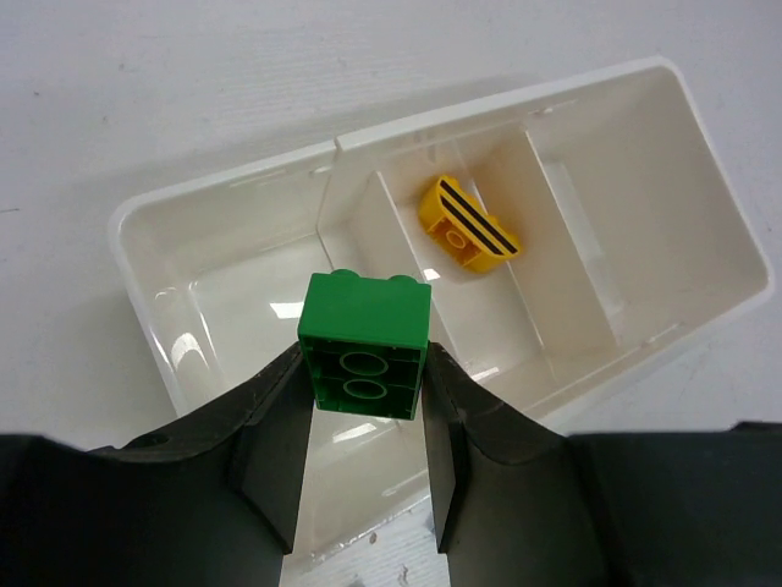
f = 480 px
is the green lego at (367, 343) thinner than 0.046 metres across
Yes
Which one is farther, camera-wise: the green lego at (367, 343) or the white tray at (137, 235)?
The white tray
